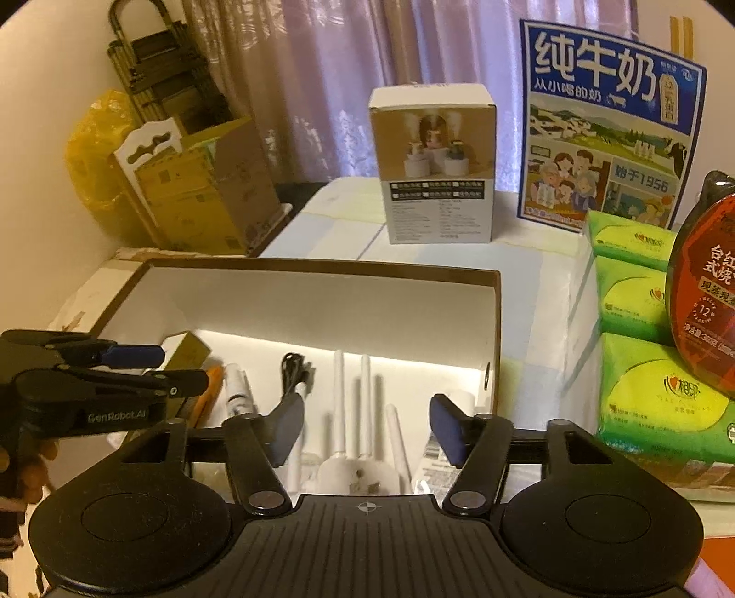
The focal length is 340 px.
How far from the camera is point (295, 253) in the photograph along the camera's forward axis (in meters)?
0.47

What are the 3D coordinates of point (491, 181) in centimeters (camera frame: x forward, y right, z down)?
(35.0, 14.1, -15.3)

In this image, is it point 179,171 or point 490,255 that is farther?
point 179,171

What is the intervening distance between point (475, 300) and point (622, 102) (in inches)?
12.04

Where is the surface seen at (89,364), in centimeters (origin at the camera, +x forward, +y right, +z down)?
(18.5, -19.8, 3.3)

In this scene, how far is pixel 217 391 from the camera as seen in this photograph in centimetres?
32.4

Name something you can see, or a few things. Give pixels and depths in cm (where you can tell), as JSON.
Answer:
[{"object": "spray bottle", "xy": [241, 398], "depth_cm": 29.5}, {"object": "white sticks", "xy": [364, 406], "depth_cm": 29.3}, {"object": "tube", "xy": [439, 453]}]

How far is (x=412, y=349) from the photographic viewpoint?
0.30m

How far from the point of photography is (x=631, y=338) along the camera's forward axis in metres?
0.18

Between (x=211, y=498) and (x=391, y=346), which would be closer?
(x=211, y=498)

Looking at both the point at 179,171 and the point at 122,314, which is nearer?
the point at 122,314

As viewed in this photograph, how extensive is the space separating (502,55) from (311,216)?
100.5cm

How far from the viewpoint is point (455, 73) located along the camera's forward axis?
39.44 inches

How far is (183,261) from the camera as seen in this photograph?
298mm

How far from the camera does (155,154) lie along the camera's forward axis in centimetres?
104.8

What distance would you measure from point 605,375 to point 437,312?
0.427 ft

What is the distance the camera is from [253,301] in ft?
1.01

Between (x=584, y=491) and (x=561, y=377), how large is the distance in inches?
10.27
